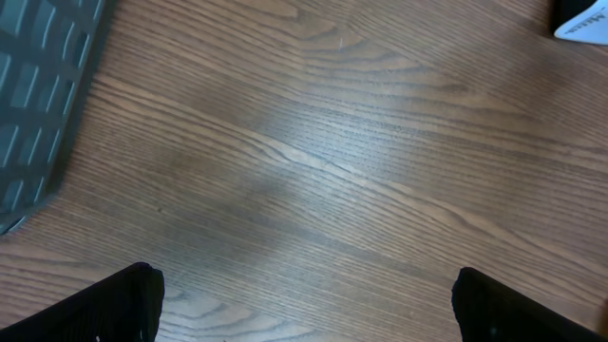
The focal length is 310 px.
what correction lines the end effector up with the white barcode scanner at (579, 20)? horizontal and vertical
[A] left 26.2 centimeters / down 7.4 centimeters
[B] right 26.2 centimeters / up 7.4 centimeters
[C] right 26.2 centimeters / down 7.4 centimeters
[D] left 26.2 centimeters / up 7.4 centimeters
[B] right 26.2 centimeters / up 7.4 centimeters
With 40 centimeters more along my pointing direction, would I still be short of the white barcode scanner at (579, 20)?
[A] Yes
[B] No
[B] No
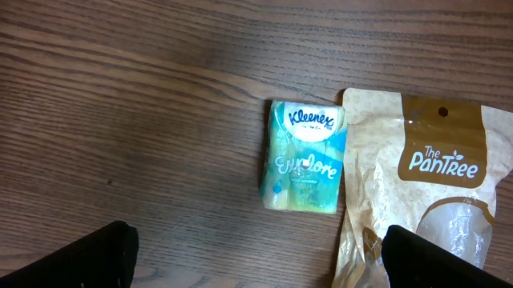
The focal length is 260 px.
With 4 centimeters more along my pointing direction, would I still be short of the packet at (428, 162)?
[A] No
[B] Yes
[B] Yes
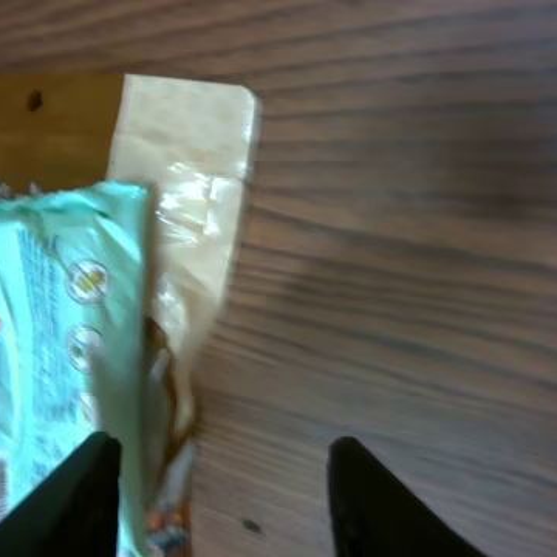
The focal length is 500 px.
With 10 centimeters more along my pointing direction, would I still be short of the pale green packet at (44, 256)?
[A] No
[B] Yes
[A] No
